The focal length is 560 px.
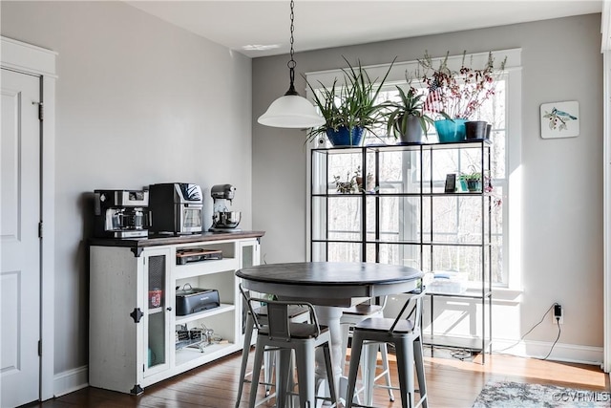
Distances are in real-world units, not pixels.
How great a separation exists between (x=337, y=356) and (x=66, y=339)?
1.77 meters

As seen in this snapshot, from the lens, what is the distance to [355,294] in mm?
2795

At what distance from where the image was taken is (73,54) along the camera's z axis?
369 centimetres

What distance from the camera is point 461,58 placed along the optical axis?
185 inches

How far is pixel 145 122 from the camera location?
168 inches

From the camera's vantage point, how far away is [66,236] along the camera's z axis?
3.63 meters

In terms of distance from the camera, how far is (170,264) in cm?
386

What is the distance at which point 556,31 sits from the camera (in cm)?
439

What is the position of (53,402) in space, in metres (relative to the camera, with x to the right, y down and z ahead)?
(-1.53, 1.21, 3.41)

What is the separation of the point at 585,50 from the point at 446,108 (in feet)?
3.63

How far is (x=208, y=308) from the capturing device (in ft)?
14.1

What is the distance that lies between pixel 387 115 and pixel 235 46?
5.23ft

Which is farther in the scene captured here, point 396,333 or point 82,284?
point 82,284

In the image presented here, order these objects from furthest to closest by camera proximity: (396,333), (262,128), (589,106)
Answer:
1. (262,128)
2. (589,106)
3. (396,333)

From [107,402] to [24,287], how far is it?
855 millimetres

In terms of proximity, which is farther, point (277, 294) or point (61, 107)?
point (61, 107)

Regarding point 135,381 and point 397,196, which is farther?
point 397,196

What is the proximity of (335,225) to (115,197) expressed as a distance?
2.16 m

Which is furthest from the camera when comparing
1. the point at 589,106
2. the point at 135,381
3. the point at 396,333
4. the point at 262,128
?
the point at 262,128

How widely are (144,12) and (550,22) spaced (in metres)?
3.15

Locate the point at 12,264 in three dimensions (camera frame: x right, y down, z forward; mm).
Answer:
(-1720, 354, 3305)

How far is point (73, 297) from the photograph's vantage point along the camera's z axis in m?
3.68

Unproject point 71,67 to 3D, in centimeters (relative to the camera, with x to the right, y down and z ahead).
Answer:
(-153, -89, 368)
